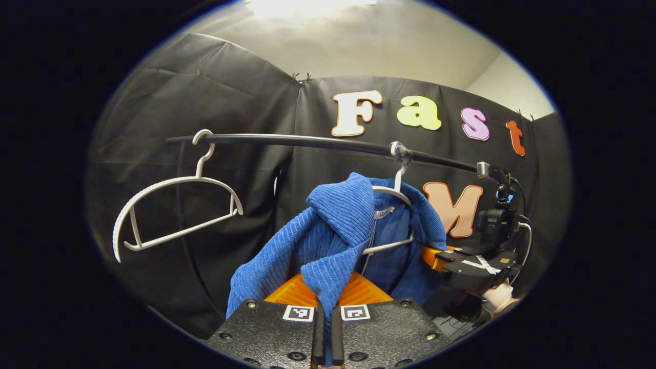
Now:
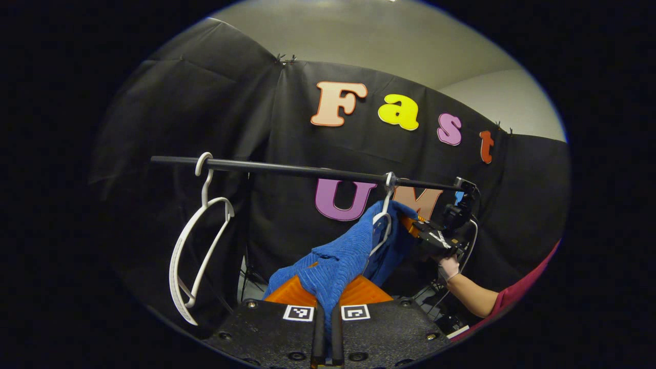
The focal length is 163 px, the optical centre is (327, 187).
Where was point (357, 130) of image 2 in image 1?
[379, 136]
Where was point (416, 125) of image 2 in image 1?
[439, 123]
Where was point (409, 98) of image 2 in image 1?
[426, 97]
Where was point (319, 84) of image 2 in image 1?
[335, 97]
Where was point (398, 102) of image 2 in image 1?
[416, 103]
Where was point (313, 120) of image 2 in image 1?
[334, 131]
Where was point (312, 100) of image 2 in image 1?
[331, 113]
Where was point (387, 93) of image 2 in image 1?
[402, 96]
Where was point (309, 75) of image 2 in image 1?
[325, 89]
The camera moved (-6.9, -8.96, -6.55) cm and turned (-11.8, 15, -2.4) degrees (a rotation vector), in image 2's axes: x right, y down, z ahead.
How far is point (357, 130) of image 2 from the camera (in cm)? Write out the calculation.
In image 1: (379, 136)
Lens distortion: too large to triangulate
Estimated depth ≈ 73.2 cm
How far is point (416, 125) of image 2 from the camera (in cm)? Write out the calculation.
In image 1: (439, 123)
Lens distortion: too large to triangulate
Estimated depth ≈ 70.2 cm
